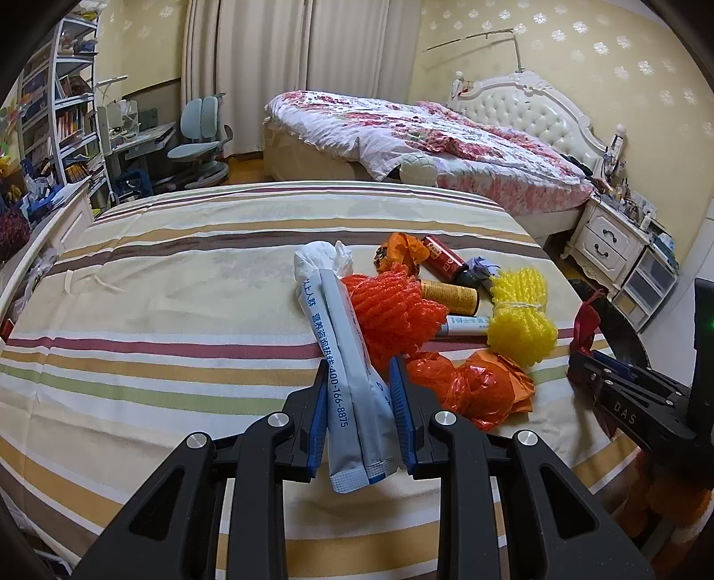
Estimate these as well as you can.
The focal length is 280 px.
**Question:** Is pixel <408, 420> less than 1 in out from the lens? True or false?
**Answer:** False.

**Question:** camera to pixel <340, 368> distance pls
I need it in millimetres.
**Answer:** It's 105 mm away.

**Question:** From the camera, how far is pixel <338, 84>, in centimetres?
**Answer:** Depth: 221.1 cm.

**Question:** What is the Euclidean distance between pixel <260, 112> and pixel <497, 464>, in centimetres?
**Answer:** I get 296.8 cm.

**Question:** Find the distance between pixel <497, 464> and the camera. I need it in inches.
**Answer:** I'd say 2.5 in.

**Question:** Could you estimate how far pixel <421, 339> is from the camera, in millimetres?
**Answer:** 151 mm or so.

